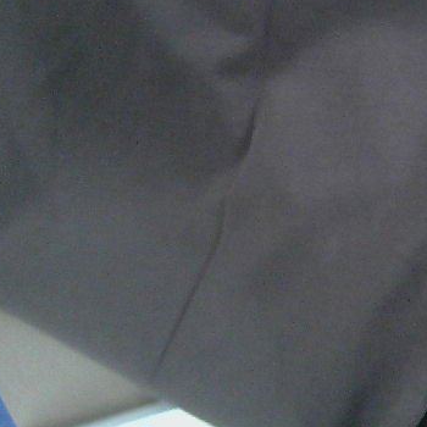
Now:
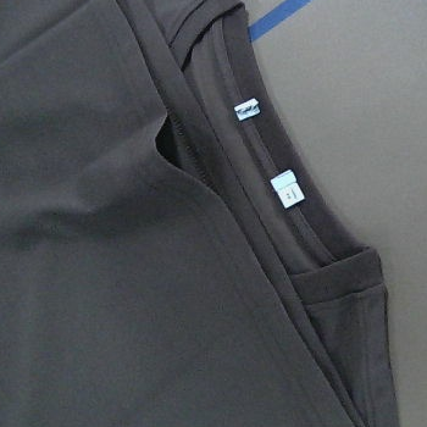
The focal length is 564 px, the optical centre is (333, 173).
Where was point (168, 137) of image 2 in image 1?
out of view
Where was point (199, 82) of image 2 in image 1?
out of view
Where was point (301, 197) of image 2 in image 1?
out of view
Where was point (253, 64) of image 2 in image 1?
out of view
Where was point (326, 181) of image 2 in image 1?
out of view
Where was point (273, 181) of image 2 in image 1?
out of view
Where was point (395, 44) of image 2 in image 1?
out of view
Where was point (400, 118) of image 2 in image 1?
out of view
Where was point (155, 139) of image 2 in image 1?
out of view
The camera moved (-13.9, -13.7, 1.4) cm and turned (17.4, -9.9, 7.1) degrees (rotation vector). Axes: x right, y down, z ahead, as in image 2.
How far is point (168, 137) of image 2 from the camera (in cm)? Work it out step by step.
Match in image 1: out of view, so can't triangulate
Depth: about 33.7 cm
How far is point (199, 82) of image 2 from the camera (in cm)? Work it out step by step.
Match in image 1: out of view, so can't triangulate
Depth: about 33.6 cm
